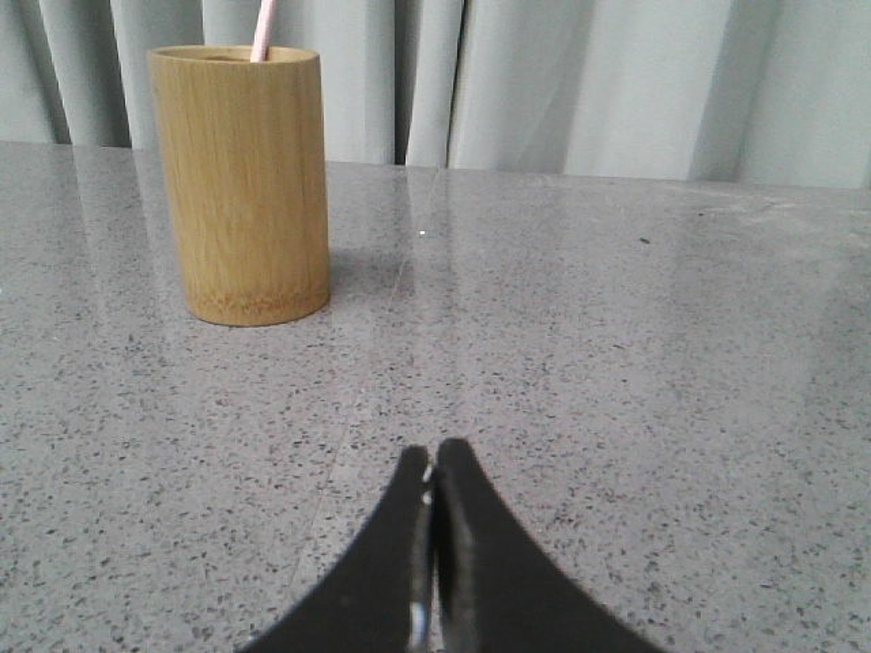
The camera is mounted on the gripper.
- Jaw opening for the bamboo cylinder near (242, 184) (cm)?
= 7.4
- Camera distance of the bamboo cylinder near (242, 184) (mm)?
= 306
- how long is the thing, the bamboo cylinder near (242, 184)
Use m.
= 0.147
